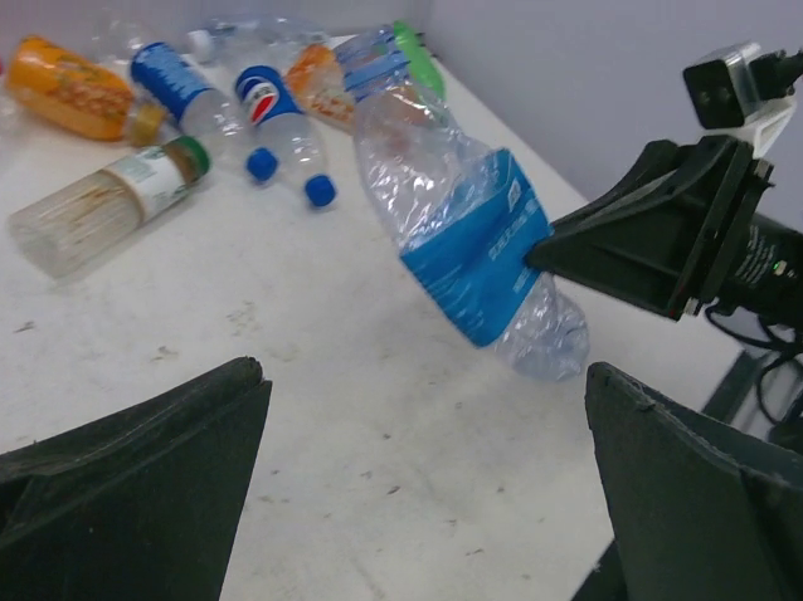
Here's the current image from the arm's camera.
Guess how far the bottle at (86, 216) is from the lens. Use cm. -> The bottle at (86, 216) sits about 41.3 cm away.
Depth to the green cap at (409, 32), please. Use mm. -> Roughly 746 mm.
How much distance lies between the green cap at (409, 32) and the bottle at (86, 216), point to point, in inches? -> Somewhere around 20.1 in.
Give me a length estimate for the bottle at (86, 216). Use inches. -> Somewhere around 6.7 in.
